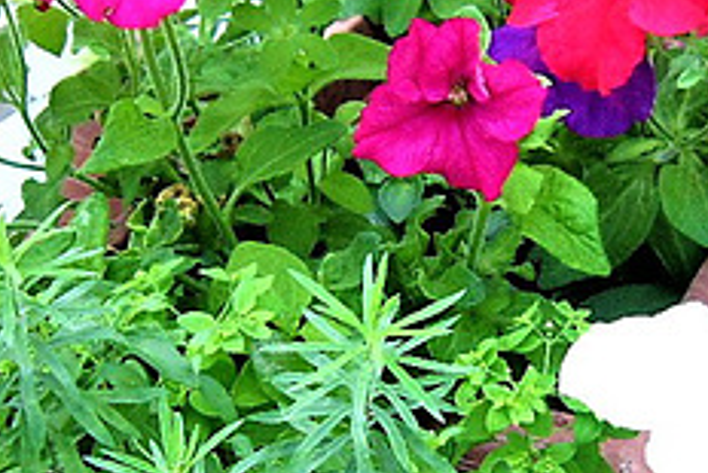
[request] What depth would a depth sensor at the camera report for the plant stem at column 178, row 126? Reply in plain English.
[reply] The depth is 62.3 cm.
